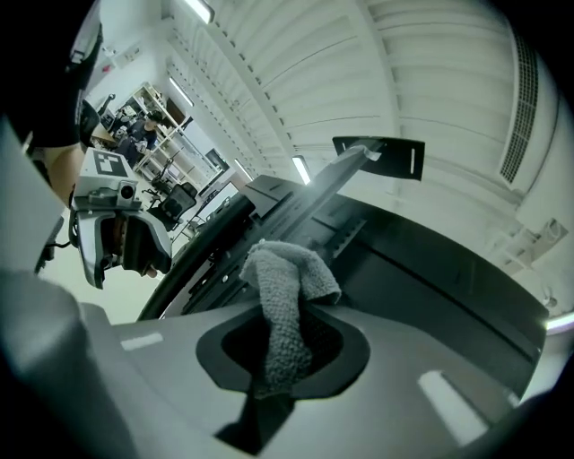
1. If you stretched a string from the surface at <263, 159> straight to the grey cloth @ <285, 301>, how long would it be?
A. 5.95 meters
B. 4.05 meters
B. 4.05 meters
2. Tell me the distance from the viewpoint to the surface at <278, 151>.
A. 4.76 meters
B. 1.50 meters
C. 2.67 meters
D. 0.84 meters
C. 2.67 meters
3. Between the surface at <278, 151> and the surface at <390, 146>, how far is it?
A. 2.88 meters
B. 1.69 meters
A. 2.88 meters
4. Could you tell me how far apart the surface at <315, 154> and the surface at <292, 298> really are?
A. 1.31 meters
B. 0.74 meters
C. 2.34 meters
C. 2.34 meters
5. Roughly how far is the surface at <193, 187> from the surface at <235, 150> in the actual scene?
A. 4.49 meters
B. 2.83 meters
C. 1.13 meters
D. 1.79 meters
B. 2.83 meters
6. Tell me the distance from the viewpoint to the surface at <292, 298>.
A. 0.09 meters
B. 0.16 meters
A. 0.09 meters
